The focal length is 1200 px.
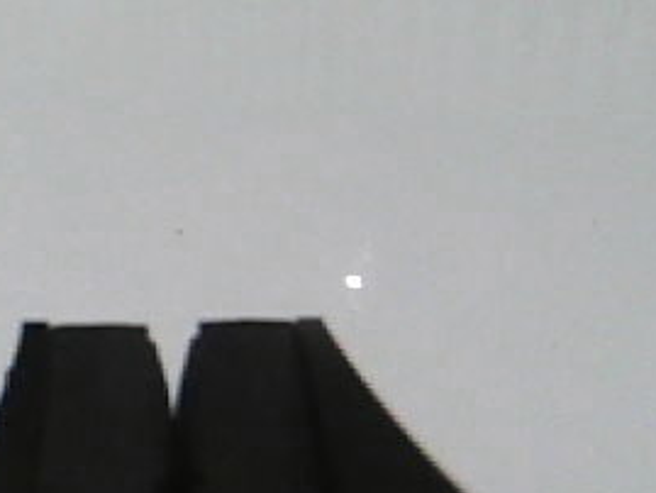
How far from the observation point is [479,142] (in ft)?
1.771

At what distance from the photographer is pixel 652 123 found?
565mm

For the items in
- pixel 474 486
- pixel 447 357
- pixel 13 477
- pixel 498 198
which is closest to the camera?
pixel 13 477

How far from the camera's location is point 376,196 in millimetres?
498

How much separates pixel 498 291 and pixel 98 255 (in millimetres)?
146

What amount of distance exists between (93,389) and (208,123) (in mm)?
443

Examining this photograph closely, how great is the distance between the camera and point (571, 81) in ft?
1.957

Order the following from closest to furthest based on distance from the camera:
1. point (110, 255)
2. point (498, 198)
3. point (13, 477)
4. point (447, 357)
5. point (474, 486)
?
point (13, 477) < point (474, 486) < point (447, 357) < point (110, 255) < point (498, 198)

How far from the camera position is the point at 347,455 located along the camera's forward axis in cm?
9.5

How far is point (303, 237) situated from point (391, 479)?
1.236ft

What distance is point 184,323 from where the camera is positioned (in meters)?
0.422

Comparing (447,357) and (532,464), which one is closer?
(532,464)

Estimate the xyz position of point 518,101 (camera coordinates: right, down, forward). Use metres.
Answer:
(0.088, -0.068, 0.576)

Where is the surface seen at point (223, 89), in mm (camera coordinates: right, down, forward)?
(-49, -74, 570)

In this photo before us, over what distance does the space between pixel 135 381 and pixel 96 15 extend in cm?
55.7

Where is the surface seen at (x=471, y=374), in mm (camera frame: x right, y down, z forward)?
(46, 41, 412)

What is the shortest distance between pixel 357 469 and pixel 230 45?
0.532 meters

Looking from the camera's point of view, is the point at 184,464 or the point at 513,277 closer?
the point at 184,464

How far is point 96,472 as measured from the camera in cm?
9.3

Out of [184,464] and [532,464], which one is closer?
[184,464]

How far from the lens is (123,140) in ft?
1.712

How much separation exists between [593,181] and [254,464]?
0.439m

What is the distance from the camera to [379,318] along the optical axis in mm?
431
